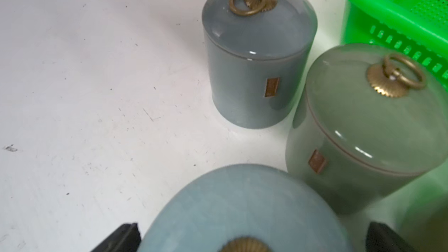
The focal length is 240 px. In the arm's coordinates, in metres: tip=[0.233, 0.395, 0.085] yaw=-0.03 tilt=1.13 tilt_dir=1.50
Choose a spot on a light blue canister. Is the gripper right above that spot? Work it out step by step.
Light blue canister: at (233, 205)
Spot straight below the gripper: (252, 235)
Error right in the picture ~ -0.008 m
Error up in the picture ~ 0.006 m
Picture right, in the arm's axes = (cos(yaw), sin(yaw)) = (cos(-0.03), sin(-0.03)) = (1.000, -0.030)
Picture up, in the arm's axes = (-sin(yaw), cos(yaw)) = (0.030, 1.000)
Move = error right * picture right + error up * picture up = -0.008 * (1.000, -0.030) + 0.006 * (0.030, 1.000) = (-0.008, 0.006) m
New position = tip + move = (0.233, 0.395) + (-0.008, 0.006) = (0.225, 0.401) m
Length of the move = sqrt((-0.008)**2 + 0.006**2) = 0.010 m
Lined up (within 0.02 m)? 0.010 < 0.02, so yes
